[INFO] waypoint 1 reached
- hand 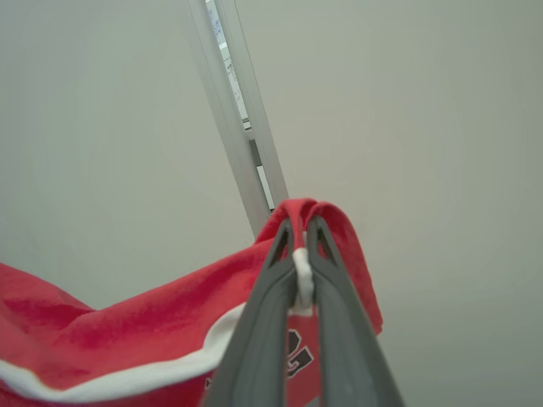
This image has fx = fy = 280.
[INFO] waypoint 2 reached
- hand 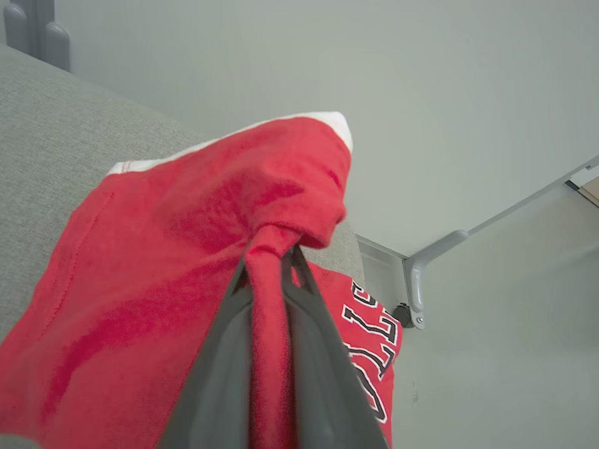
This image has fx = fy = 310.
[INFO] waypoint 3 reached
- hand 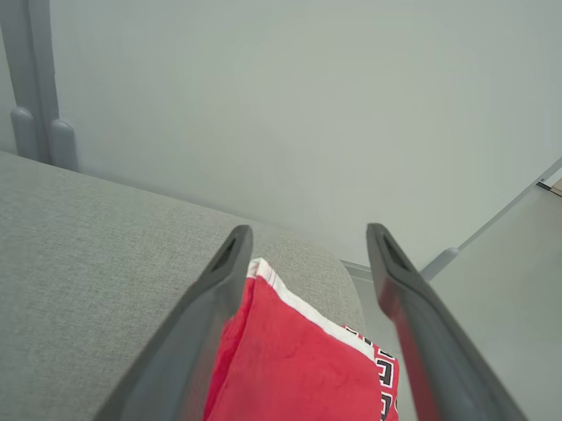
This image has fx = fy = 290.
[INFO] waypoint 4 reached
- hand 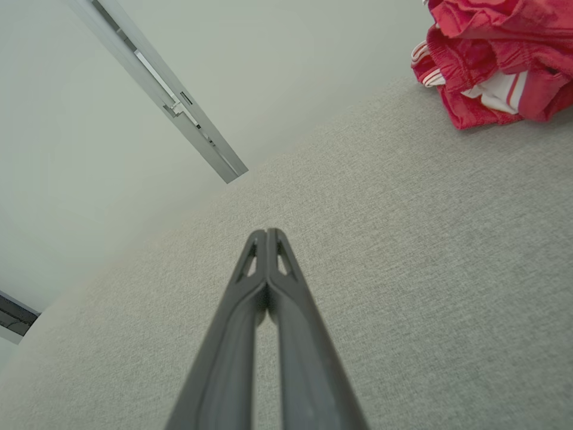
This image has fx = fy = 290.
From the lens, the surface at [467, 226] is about 205 mm away.
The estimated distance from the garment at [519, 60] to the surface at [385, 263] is 156 mm.
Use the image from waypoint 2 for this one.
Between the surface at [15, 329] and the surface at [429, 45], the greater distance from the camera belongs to the surface at [429, 45].
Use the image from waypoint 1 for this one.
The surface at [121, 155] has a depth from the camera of 543 mm.
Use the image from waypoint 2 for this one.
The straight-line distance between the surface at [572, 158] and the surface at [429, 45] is 379 mm.
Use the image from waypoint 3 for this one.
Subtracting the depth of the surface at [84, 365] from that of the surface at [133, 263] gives 71 mm.
